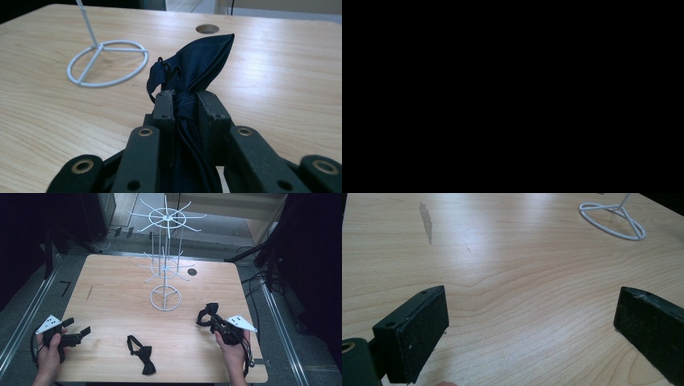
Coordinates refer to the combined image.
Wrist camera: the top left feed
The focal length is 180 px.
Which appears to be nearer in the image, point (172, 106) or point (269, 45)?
point (172, 106)

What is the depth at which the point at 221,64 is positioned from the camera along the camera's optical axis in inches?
4.42

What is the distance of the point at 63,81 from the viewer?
0.901 ft

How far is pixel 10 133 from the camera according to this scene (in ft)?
0.68

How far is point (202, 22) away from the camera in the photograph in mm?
395

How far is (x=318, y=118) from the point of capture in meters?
0.19

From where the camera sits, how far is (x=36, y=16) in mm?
509

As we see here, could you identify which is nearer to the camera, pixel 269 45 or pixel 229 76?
pixel 229 76

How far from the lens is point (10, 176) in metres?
0.17

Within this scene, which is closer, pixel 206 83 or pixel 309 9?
pixel 206 83

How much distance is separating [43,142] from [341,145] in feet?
1.02

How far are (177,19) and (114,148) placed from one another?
1.114ft

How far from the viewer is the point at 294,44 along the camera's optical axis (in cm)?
29.9

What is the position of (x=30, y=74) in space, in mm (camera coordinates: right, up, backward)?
(-237, 38, -294)

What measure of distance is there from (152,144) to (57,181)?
1.22 inches

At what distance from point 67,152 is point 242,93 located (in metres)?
0.22

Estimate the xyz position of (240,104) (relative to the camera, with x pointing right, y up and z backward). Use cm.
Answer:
(8.6, -0.9, -21.6)

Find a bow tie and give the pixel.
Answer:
(198, 60)
